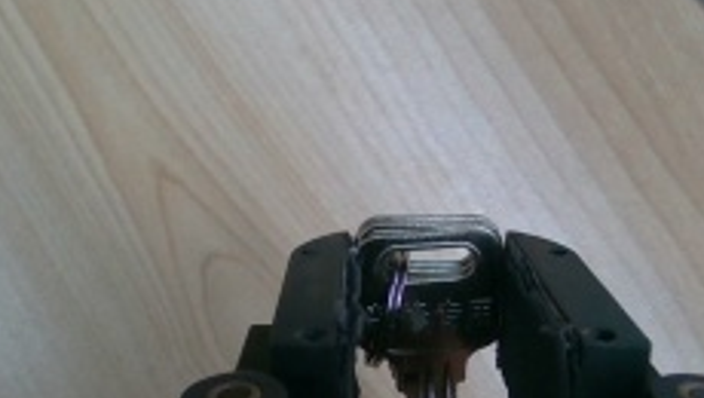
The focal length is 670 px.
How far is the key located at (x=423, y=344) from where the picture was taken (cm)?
9.9
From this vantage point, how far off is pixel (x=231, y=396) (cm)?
7.1
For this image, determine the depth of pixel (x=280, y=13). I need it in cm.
20.9
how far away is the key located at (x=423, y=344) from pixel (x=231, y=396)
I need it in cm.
3.6
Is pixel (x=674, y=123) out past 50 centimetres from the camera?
No
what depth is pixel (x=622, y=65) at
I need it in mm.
210
